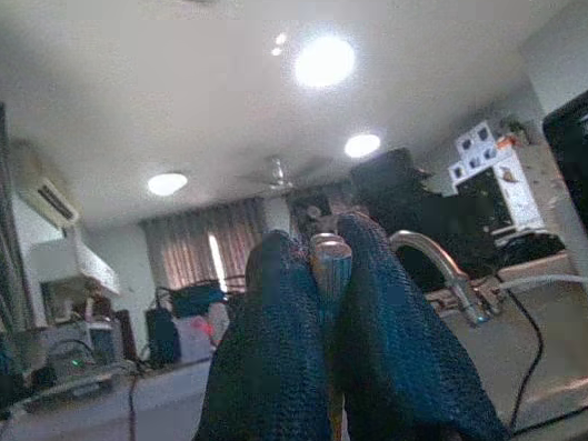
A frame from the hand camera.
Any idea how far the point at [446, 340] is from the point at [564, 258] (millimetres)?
769 millimetres.
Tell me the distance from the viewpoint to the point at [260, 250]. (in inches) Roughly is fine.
3 inches.
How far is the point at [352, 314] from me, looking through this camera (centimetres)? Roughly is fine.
7 centimetres.
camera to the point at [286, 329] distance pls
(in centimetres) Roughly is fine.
6 centimetres.
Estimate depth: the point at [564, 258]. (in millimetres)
713 millimetres.
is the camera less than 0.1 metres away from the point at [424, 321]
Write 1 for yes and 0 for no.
1
